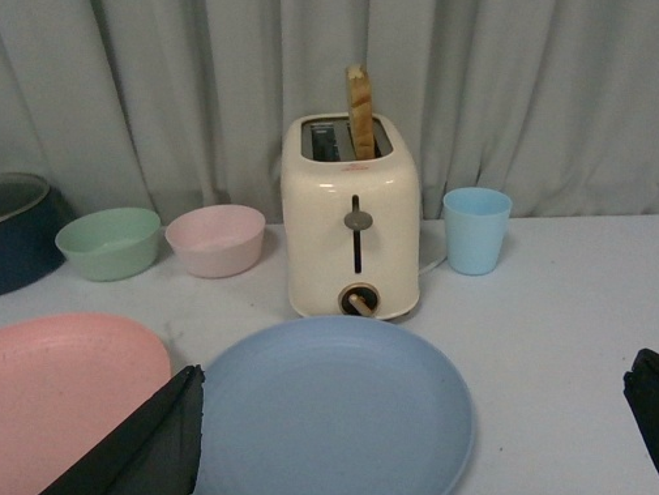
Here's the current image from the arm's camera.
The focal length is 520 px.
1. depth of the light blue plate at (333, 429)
around 0.407 meters
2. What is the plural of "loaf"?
Loaves
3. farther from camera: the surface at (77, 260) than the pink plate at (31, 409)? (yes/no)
yes
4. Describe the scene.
A cream toaster with bread sticking out stands on a white table in front of a grey curtain. Green and pink bowls and part of a dark pot are to its left, and a light blue cup is to its right. A pink plate and a blue plate lie in front, with dark gripper fingers at the edges.
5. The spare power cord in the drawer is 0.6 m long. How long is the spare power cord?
The spare power cord is 0.6 m long.
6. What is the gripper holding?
Nothing
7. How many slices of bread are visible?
There is one slice of bread.
